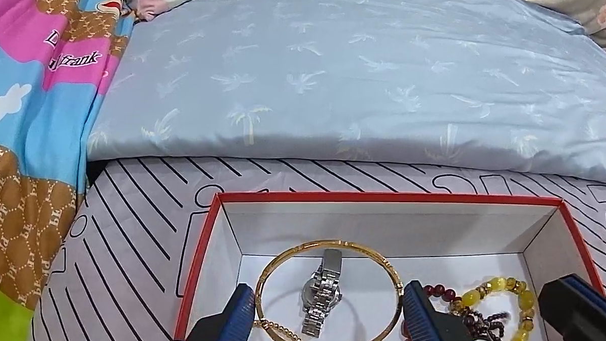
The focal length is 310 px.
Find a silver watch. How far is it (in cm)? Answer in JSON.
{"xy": [321, 293], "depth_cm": 18.5}
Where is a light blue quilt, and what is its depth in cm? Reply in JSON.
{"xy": [389, 65], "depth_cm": 33.4}
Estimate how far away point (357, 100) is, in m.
0.282
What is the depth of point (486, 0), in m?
0.641
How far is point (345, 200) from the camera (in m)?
0.171
